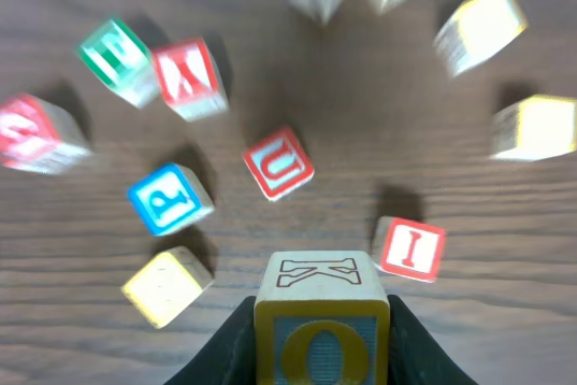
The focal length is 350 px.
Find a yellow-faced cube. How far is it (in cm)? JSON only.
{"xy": [162, 289], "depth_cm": 18.6}
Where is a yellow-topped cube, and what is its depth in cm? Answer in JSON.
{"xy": [537, 125], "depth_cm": 19.8}
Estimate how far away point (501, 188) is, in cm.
22.7
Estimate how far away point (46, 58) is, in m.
0.217
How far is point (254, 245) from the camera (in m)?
0.219
